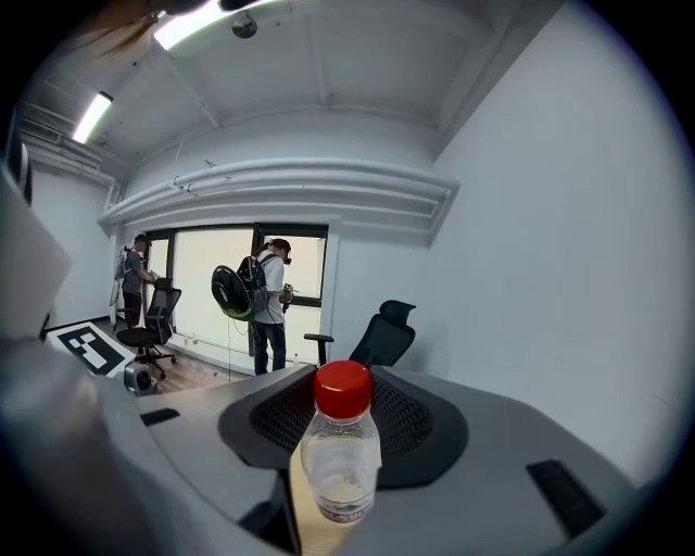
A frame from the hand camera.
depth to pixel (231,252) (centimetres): 185
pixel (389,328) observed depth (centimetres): 117
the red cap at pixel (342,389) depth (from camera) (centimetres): 9
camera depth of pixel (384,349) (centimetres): 108
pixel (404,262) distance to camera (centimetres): 156
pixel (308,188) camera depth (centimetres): 142
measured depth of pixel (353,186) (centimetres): 128
